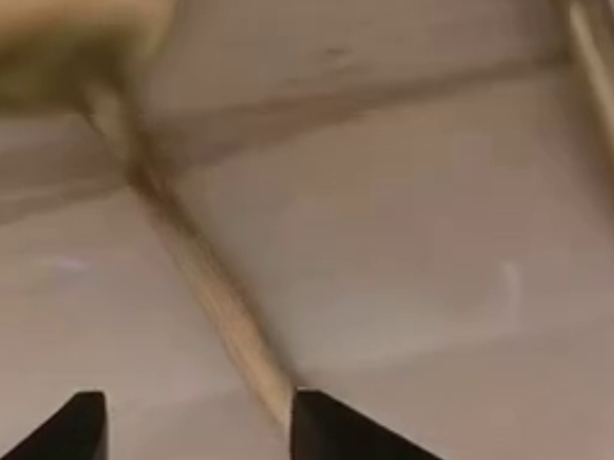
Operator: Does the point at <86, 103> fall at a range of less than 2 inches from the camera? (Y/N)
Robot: N
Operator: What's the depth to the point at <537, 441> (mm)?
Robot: 159
